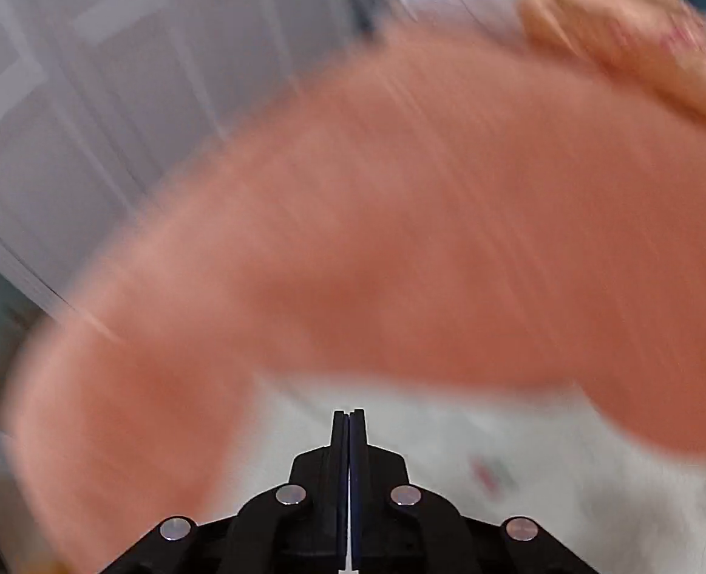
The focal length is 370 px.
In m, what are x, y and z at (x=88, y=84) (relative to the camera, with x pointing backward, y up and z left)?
(-0.730, 0.581, 0.711)

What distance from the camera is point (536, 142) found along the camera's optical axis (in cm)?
45.6

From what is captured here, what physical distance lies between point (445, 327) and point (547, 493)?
15.7 cm

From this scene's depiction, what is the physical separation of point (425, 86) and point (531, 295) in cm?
46.7

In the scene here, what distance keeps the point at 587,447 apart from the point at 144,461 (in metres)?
0.36

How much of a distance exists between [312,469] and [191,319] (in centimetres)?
30.3

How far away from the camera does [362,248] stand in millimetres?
373

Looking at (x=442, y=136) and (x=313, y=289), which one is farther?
(x=442, y=136)

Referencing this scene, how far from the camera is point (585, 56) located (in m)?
0.57

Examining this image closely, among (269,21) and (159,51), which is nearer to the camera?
(159,51)

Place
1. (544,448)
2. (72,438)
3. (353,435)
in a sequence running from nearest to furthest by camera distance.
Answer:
(353,435), (544,448), (72,438)

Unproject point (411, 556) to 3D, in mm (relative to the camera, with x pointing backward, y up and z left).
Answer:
(-59, -52, -12)

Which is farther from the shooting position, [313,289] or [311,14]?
[311,14]

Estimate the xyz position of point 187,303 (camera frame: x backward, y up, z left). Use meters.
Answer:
(-0.365, -0.014, 0.172)

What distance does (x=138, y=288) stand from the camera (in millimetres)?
394

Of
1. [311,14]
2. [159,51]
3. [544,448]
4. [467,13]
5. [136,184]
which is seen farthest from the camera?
[311,14]

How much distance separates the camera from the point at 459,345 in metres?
0.29

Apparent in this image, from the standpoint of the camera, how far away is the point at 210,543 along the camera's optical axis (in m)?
0.06

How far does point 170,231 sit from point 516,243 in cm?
41.3

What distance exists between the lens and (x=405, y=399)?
10.38 inches

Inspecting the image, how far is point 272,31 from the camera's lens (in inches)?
44.43

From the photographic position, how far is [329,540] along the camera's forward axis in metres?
0.06

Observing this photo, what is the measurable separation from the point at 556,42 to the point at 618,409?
0.75 metres
